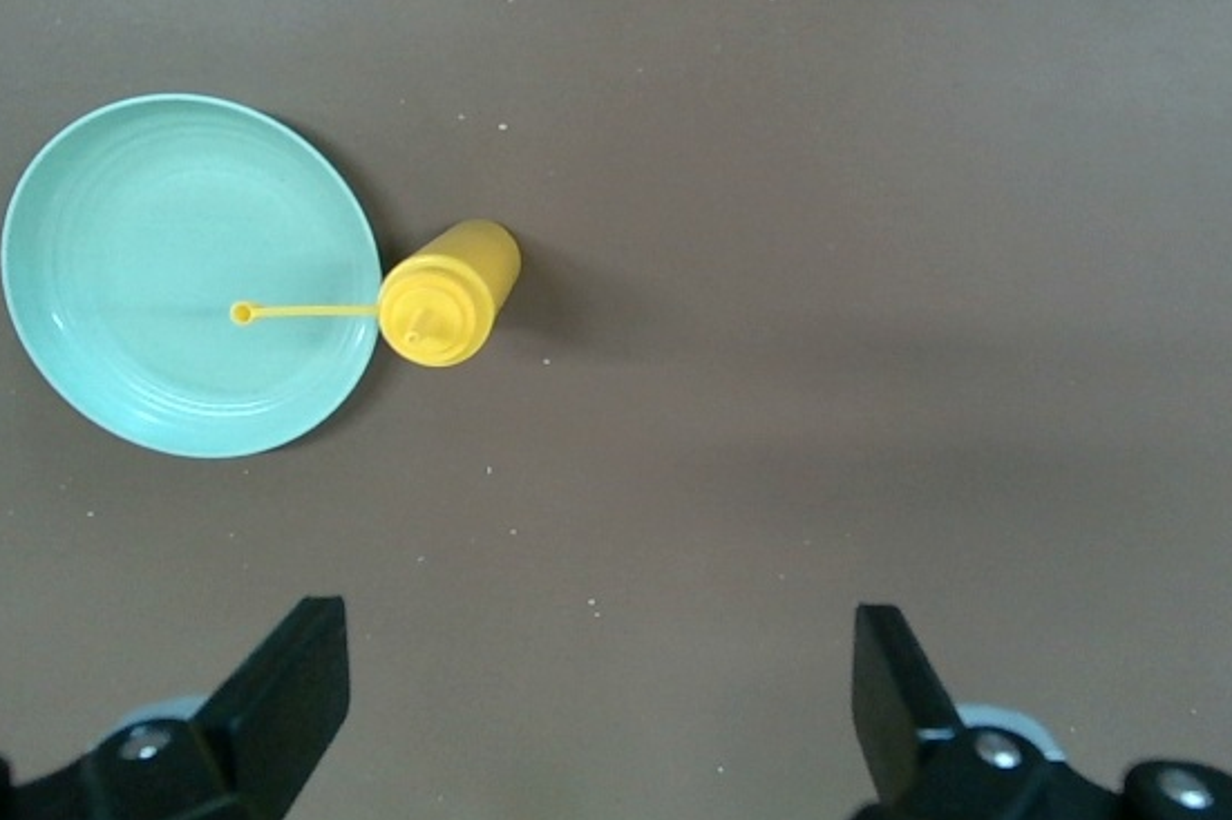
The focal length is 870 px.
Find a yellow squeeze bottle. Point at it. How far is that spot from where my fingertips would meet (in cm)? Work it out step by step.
Where the fingertips would meet: pixel (608, 622), depth ≈ 16.4 cm
Yellow squeeze bottle: pixel (443, 293), depth ≈ 34.2 cm
Forward = object depth - fingertip depth = 34.2 - 16.4 = 17.8 cm
Right of the fingertips ≈ -7.7 cm
Down from the fingertips ≈ -6.5 cm
Total distance = sqrt(forward^2 + right^2 + down^2) = sqrt(17.8^2 + (-7.7)^2 + (-6.5)^2) = 20.5 cm
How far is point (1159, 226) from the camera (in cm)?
51.0
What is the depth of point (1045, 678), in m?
0.570
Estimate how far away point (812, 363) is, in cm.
51.5
